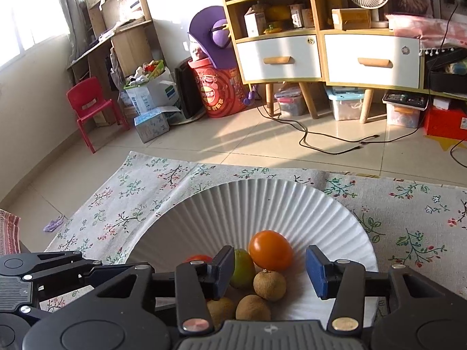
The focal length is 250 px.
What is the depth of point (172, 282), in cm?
8.8
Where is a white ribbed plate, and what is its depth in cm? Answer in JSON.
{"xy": [272, 206], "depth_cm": 23.0}
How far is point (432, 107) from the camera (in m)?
0.78
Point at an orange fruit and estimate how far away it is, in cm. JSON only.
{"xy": [271, 250], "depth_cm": 18.7}
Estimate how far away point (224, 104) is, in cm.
123.9
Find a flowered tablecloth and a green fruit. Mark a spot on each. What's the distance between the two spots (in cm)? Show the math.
Flowered tablecloth: at (458, 233), depth: about 18.9 cm
Green fruit: at (242, 268), depth: about 18.9 cm
Difference across the image: about 20.1 cm
Depth difference = 18.9 - 18.9 = 0.0 cm
Straight-line distance = sqrt(difference across the image^2 + depth difference^2) = sqrt(20.1^2 + 0.0^2) = 20.1 cm
